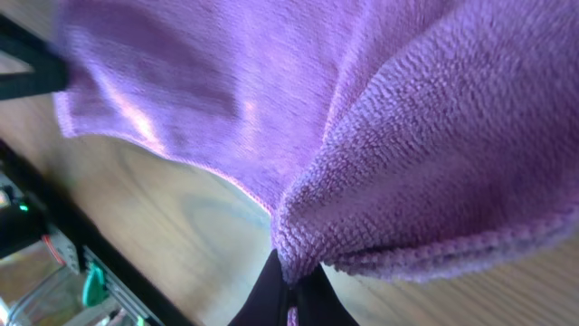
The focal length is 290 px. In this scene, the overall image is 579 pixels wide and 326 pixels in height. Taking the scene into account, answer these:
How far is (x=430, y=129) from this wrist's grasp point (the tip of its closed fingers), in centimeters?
7.7

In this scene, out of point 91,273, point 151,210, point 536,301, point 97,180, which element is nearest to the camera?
point 536,301

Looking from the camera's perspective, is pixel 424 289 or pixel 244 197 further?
pixel 244 197

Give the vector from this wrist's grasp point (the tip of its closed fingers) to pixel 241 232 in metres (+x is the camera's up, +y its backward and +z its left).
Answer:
(-0.018, -0.126, 0.034)

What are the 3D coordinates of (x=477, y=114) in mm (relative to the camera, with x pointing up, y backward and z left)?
(18, -109, -71)

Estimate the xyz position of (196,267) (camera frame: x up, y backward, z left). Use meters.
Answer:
(-0.100, -0.276, 0.085)

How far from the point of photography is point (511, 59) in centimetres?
10.0

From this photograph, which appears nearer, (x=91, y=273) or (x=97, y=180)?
(x=97, y=180)

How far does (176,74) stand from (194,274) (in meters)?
0.203

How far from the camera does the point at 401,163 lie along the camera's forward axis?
115 millimetres

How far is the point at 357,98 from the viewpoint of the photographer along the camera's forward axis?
132 millimetres

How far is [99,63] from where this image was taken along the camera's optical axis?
0.155 metres

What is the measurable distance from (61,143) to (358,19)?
0.374 m

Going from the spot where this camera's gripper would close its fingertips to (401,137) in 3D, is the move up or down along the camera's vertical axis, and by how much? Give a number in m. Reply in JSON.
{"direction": "up", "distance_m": 0.045}

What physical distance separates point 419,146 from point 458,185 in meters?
0.021

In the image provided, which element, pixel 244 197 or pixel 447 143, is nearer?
pixel 447 143

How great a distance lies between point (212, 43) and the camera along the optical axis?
147mm

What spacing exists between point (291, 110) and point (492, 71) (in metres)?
0.083

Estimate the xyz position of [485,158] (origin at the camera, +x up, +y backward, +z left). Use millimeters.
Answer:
(1, -111, -75)

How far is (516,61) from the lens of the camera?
9.9 cm

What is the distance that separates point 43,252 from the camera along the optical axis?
39.2 cm

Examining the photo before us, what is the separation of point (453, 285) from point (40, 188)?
1.675 feet

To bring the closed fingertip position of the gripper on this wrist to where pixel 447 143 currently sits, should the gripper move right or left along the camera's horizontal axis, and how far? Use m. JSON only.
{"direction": "right", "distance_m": 0.063}

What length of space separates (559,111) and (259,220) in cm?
16.4

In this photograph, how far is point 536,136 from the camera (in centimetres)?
10.0

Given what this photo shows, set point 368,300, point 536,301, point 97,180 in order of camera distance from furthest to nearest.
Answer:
point 97,180 > point 368,300 > point 536,301

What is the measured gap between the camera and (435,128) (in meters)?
0.115
